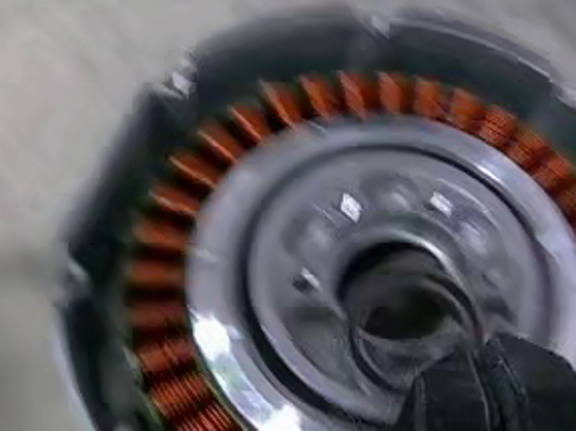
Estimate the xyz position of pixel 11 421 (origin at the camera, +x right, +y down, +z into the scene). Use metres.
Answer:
(-0.041, 0.031, 0.122)

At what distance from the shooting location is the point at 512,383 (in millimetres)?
74

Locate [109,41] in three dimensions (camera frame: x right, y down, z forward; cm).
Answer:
(-3.2, -3.2, 15.6)

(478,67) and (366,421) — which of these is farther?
(478,67)

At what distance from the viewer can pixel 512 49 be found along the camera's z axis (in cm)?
12.9

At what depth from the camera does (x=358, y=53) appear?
132 mm

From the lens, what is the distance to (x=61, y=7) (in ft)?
0.522

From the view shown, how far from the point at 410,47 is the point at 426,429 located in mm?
77

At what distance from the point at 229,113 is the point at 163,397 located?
4.6 centimetres

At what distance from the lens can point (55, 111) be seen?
148mm

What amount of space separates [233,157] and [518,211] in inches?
1.74

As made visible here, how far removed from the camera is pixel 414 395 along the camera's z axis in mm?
79

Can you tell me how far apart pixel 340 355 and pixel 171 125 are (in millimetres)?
43

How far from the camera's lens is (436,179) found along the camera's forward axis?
0.121 m

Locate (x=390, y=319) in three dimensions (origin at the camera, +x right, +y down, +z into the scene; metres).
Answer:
(0.015, 0.015, 0.115)

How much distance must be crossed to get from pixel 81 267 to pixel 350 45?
55 millimetres

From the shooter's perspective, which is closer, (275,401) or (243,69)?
(275,401)

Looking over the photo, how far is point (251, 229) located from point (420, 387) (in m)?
0.044

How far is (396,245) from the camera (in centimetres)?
11.8

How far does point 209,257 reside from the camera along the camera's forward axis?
0.372 ft
